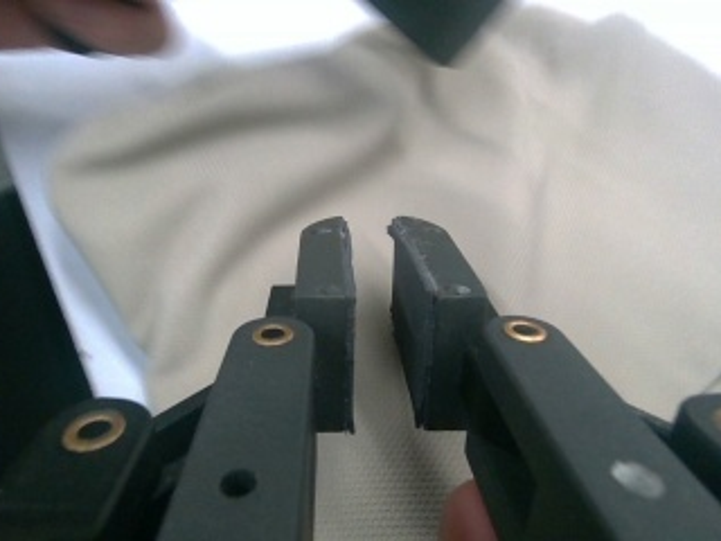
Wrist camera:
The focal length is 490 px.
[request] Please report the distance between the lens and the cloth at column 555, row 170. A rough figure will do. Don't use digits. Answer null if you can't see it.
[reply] Seventeen centimetres.
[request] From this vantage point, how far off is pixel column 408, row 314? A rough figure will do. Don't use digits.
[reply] Ten centimetres.
